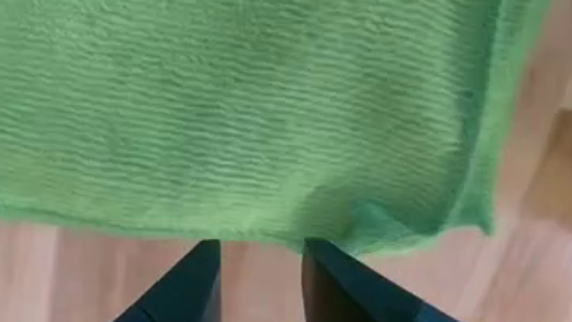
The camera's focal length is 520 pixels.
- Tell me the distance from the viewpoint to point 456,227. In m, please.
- 0.161 metres, roughly.
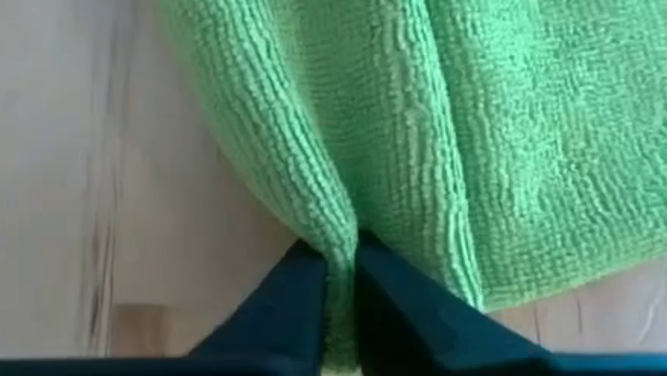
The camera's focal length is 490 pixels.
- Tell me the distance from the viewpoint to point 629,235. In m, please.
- 0.114 metres, roughly.
